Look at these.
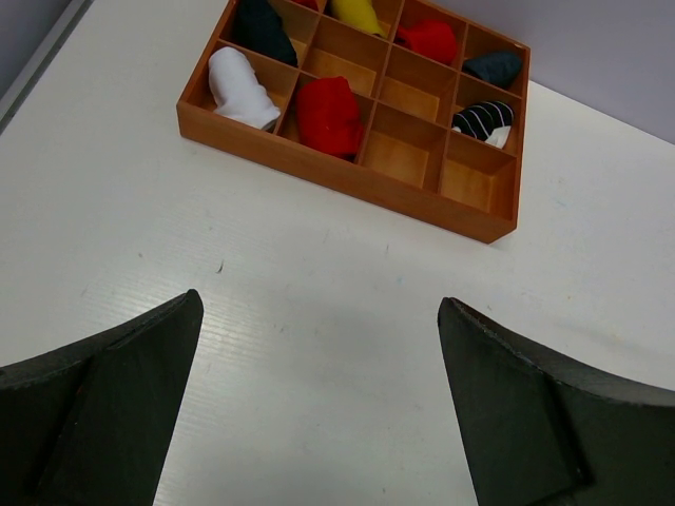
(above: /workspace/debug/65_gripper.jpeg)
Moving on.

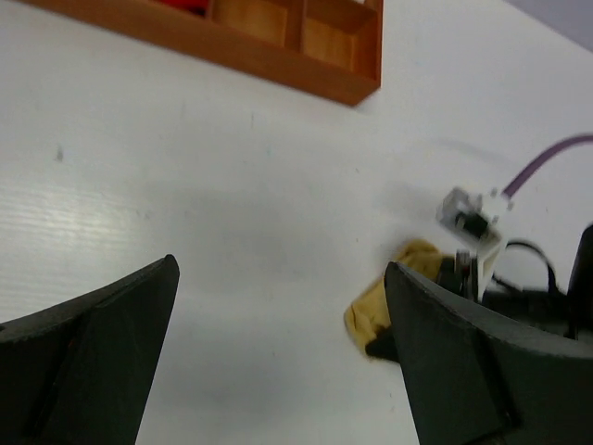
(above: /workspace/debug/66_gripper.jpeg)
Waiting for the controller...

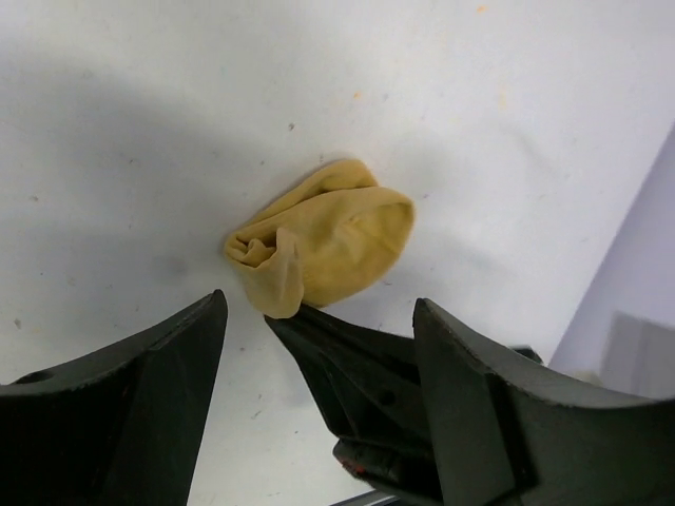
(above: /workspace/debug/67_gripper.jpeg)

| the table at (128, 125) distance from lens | 15.9 cm. |
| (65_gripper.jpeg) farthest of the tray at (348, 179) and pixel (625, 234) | Pixel (625, 234). |
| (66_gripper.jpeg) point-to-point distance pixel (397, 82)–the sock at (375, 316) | 27.9 cm. |
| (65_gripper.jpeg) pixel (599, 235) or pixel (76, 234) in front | Pixel (76, 234). |
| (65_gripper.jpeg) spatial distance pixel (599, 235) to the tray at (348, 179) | 33.4 cm. |
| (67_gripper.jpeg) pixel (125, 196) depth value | 16.8 cm. |
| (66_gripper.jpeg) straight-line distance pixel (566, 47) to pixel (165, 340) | 77.4 cm. |
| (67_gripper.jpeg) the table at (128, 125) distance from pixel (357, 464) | 18.8 cm. |
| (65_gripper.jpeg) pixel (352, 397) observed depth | 37.1 cm. |
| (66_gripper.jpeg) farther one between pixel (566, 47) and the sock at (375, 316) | Pixel (566, 47). |
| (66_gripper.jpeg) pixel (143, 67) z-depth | 31.4 cm. |
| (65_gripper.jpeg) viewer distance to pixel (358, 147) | 40.7 cm. |
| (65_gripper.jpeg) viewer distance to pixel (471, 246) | 45.2 cm. |
